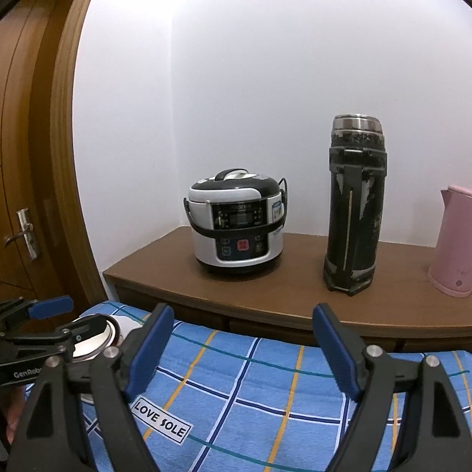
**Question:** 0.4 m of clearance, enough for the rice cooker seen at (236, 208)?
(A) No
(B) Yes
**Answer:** (B) Yes

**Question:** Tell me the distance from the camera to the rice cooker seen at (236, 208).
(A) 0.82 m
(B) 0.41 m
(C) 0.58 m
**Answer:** (B) 0.41 m

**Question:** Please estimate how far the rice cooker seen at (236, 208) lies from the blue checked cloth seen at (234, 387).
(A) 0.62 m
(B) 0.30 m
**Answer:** (B) 0.30 m

